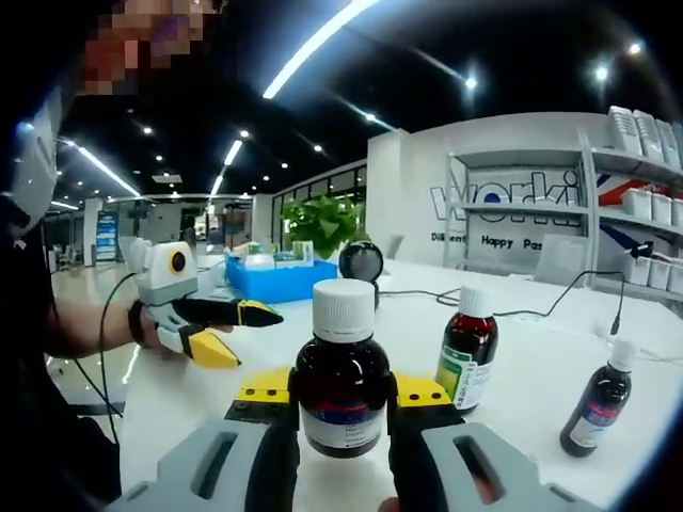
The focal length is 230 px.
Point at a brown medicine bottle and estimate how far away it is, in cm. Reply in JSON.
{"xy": [471, 336], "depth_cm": 14.4}
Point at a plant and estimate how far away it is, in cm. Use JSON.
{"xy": [326, 221], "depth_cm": 78.2}
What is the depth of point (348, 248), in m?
0.46
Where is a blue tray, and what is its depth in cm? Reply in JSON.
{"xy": [283, 285], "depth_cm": 47.8}
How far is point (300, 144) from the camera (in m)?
3.94
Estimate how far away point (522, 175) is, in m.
1.85
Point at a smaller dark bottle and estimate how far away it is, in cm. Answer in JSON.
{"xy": [343, 378], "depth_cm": 8.2}
